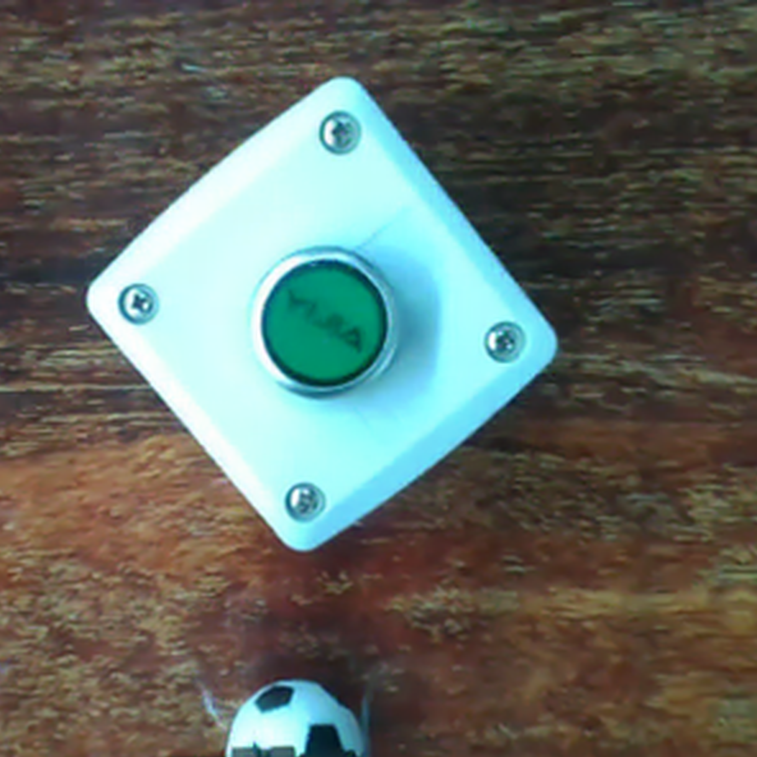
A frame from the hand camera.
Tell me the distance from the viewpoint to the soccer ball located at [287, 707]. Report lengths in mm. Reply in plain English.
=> Somewhere near 291 mm.
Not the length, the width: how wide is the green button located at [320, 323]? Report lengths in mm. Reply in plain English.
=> Best guess: 25 mm.
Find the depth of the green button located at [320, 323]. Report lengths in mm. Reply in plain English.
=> Estimated at 218 mm.
